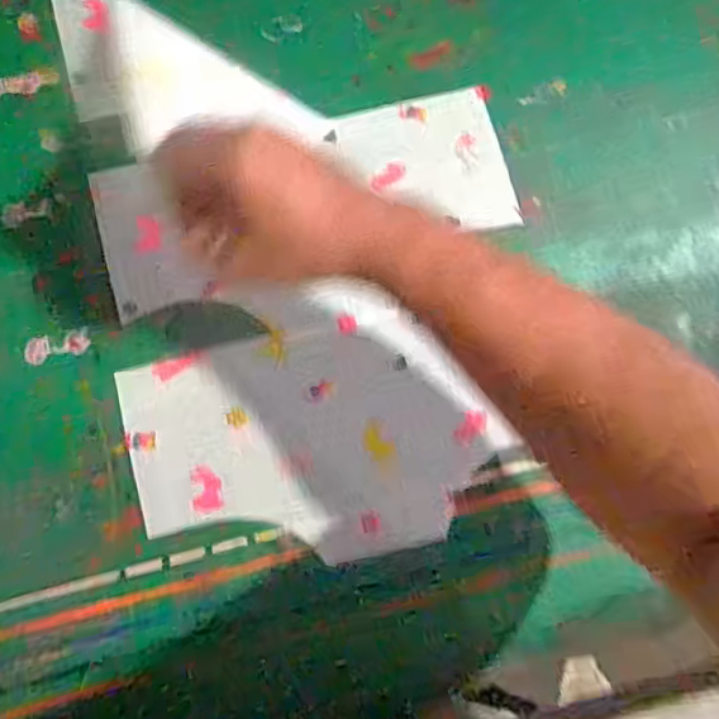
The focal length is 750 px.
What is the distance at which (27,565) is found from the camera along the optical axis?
505 mm

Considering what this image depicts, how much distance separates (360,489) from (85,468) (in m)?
0.19

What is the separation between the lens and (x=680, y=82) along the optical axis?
0.60 metres

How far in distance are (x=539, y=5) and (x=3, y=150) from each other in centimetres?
43.7

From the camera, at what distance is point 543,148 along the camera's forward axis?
1.908 ft

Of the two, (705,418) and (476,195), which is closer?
(705,418)

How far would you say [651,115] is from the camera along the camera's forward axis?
596 millimetres

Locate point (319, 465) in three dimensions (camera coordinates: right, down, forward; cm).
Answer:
(-3.0, 6.9, 54.7)

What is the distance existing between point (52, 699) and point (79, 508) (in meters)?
0.11

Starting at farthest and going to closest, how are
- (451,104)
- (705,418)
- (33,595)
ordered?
(451,104)
(33,595)
(705,418)

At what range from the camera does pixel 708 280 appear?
589mm

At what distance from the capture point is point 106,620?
1.659ft

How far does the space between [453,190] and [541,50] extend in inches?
5.36

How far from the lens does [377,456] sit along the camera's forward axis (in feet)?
1.81

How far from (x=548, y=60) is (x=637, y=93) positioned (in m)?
0.07

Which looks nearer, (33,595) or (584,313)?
(584,313)

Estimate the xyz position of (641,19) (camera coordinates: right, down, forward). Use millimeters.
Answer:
(228, -275, 599)

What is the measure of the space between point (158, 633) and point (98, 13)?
17.12 inches

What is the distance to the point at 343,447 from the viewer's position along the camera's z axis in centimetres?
55.0

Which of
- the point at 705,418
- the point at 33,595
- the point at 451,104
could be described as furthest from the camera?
the point at 451,104

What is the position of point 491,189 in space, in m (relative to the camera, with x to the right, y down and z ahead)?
(0.100, -0.131, 0.575)

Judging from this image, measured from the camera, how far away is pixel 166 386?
0.53 metres

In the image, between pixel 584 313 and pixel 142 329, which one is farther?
pixel 142 329
